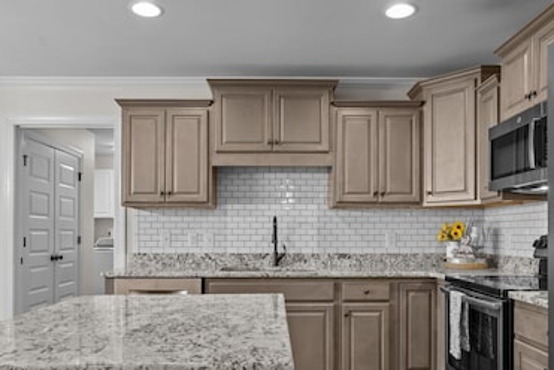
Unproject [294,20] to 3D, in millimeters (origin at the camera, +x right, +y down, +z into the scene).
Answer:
(108, -980, 3276)

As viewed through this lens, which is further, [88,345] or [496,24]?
[496,24]

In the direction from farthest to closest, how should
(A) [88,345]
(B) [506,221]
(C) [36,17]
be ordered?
(B) [506,221] > (C) [36,17] > (A) [88,345]

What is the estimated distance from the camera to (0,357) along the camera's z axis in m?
1.12

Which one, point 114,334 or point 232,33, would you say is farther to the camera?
point 232,33

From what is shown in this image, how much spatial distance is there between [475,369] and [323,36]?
2235 millimetres

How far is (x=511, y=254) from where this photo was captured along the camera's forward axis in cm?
382

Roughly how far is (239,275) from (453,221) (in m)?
1.91

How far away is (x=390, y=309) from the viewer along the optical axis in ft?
12.2

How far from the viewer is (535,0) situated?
9.95 ft

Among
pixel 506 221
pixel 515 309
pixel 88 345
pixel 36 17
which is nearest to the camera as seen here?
pixel 88 345

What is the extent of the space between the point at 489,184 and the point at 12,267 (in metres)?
3.74

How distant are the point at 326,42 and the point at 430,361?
233 centimetres

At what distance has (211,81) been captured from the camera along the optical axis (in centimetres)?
400

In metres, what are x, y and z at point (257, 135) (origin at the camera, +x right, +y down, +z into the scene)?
(-0.15, -0.37, 4.07)

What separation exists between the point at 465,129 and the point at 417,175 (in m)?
0.52

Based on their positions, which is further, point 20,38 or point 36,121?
point 36,121

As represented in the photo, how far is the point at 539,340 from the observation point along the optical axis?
2211 millimetres

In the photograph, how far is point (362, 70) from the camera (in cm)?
423

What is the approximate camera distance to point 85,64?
4.15 m

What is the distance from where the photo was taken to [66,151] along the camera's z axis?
581cm

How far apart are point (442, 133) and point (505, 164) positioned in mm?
999

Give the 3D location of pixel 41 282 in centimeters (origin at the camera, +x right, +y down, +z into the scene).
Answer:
(-225, 94, 498)
